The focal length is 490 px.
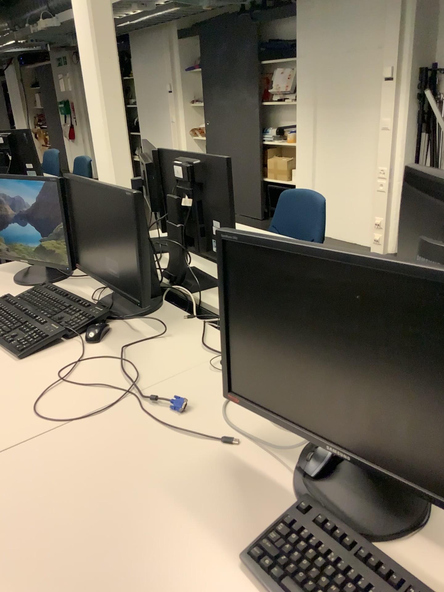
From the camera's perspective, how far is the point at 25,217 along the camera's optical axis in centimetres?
202

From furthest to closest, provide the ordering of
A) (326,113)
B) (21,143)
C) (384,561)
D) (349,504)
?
(326,113)
(21,143)
(349,504)
(384,561)

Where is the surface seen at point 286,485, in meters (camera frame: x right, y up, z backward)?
(0.13, -0.38, -0.94)

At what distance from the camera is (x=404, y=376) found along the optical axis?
72 centimetres

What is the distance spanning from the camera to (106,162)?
340cm

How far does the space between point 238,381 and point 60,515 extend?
1.36 ft

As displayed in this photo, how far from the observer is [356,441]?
81 cm

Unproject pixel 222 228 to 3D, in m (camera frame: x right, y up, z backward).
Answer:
(0.00, 0.11, -0.90)

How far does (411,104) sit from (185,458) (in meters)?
3.80

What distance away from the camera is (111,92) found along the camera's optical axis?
11.1 feet

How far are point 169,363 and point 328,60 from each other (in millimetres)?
3871

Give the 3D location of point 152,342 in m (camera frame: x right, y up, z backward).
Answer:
(-0.21, -0.16, -1.51)

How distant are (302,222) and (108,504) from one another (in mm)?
1892

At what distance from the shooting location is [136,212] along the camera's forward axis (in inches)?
57.9

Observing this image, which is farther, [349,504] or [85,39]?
[85,39]

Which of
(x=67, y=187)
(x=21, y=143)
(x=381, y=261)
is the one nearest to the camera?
(x=381, y=261)

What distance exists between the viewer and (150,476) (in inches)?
38.9

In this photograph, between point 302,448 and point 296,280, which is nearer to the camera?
point 296,280

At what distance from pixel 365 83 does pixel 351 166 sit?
2.31 feet

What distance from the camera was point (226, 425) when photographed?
1.12m

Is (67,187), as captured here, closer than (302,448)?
No

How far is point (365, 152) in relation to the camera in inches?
169

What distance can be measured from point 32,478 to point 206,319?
811mm
